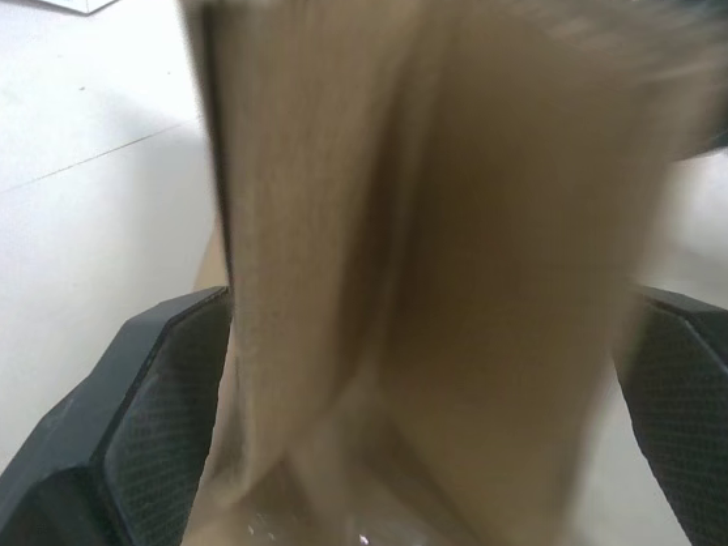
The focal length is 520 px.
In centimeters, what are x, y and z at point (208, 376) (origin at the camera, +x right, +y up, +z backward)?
(-2.5, -1.6, -8.1)

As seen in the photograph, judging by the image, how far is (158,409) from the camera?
0.219ft

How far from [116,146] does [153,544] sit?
0.759 feet

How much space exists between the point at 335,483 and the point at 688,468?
6.9cm

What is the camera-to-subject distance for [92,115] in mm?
270

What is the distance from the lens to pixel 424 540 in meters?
0.106

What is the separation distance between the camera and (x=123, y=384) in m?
0.063

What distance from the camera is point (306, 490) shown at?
11.1 cm

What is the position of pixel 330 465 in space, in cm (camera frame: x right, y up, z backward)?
(-0.8, -4.3, -11.5)

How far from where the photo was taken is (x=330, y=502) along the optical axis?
0.360 feet

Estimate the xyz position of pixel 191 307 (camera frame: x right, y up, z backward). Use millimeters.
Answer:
(-26, -5, -79)

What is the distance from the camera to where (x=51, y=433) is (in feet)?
0.192

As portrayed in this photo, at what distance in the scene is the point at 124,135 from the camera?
259 mm

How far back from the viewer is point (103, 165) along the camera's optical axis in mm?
239

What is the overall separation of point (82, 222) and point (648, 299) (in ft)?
0.677

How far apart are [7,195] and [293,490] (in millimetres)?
192

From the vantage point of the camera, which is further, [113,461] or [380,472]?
[380,472]

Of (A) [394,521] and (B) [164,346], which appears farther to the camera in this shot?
(A) [394,521]

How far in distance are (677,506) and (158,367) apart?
0.077 metres

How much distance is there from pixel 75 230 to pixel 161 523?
171mm
